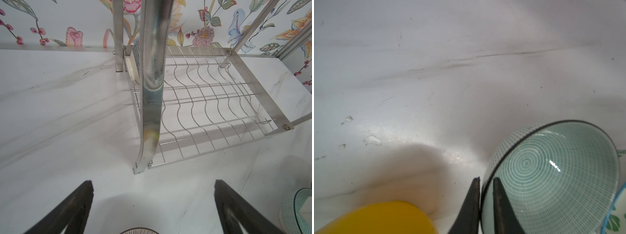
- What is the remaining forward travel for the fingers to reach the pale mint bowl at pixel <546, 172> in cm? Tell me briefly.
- About 3.0 centimeters, forward only.
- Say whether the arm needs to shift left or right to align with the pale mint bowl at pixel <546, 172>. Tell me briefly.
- Hmm, right.
